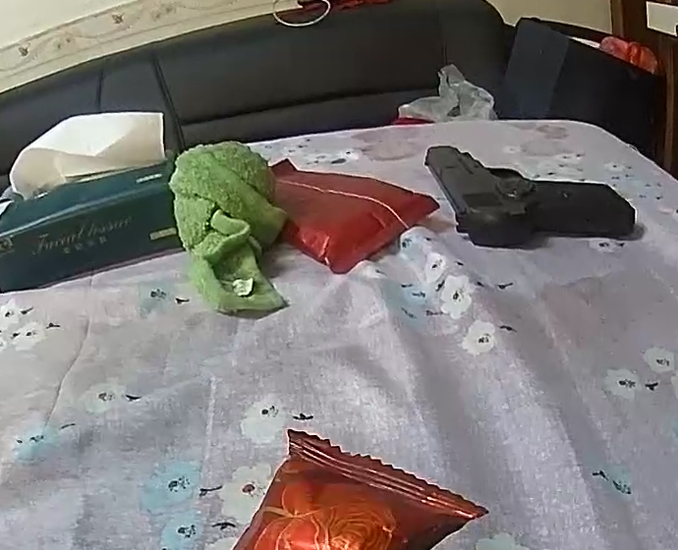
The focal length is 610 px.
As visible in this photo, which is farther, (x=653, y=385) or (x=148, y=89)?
(x=148, y=89)

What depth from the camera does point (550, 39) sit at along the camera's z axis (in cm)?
110.7

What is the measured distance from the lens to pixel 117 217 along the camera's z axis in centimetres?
38.3

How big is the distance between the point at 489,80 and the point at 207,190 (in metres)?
1.12

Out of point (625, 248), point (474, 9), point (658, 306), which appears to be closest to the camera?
point (658, 306)

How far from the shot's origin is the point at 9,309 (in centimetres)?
35.7

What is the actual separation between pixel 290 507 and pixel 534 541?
0.10 meters

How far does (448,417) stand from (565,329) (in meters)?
0.09

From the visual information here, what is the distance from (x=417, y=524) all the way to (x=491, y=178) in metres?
0.33

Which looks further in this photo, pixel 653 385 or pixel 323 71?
pixel 323 71

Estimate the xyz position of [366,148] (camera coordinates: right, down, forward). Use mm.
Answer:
(26, -117, 549)

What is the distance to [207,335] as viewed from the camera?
0.29 meters

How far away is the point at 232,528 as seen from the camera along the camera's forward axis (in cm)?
18.6

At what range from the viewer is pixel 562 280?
1.032 ft

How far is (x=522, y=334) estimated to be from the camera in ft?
0.87

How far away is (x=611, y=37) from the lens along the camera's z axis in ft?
3.84

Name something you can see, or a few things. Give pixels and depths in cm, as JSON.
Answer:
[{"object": "green cloth", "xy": [228, 221], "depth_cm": 34.3}, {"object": "red packet", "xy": [346, 211], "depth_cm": 37.5}, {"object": "black toy pistol", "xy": [523, 201], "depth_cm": 36.2}, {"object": "green tissue box", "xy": [81, 231], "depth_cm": 38.0}]

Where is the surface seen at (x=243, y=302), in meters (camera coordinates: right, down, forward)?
(-0.049, 0.014, 0.310)
